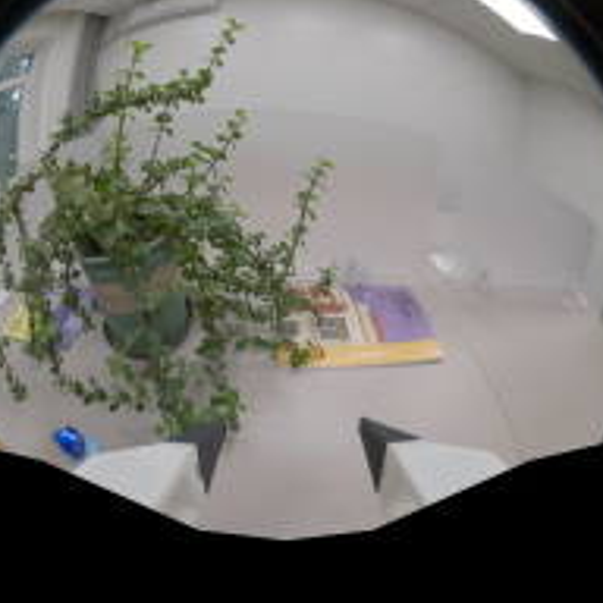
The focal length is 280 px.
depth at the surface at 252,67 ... 0.641 metres
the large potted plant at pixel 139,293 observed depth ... 0.229 metres
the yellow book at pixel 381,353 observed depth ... 0.386 metres
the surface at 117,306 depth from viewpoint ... 0.281 metres
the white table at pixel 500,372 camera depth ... 0.366 metres
